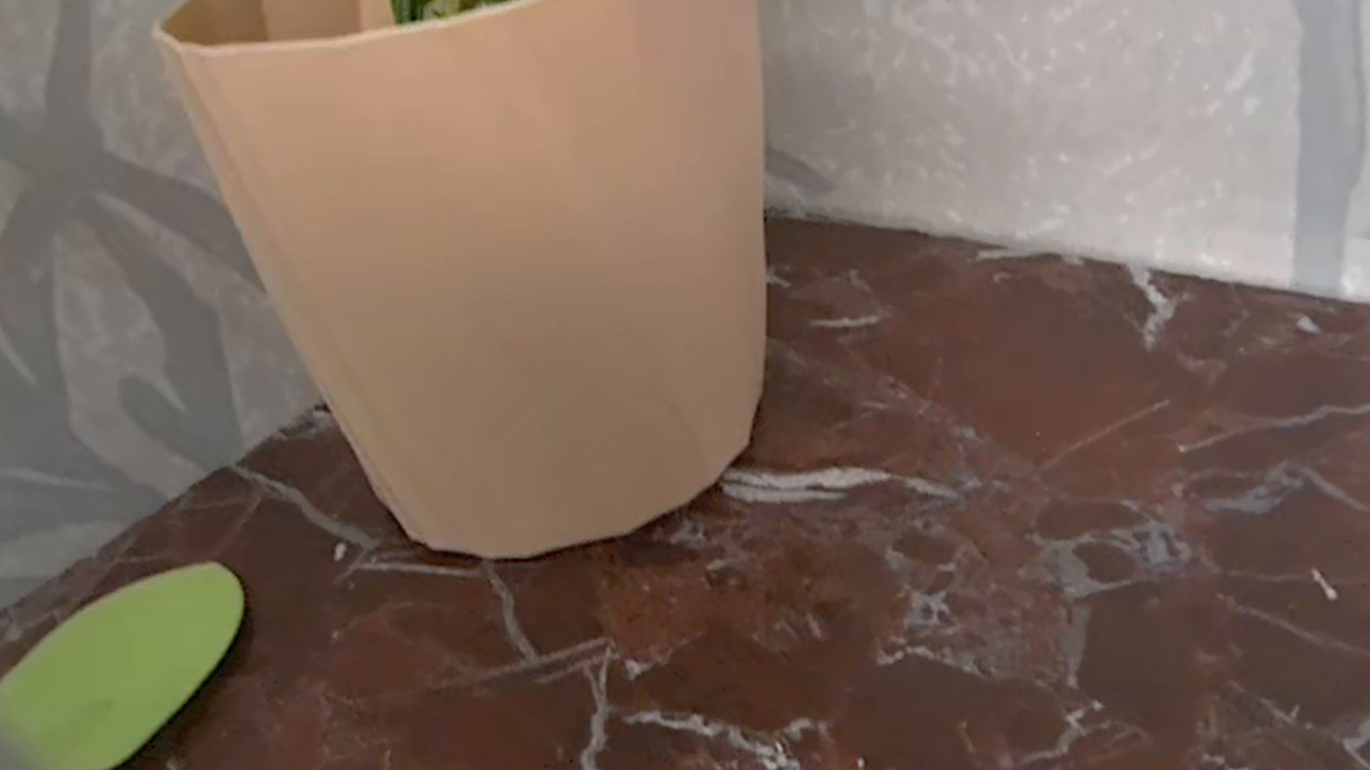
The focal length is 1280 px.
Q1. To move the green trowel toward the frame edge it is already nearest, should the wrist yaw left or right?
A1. right

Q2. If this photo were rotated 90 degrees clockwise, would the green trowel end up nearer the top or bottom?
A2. top

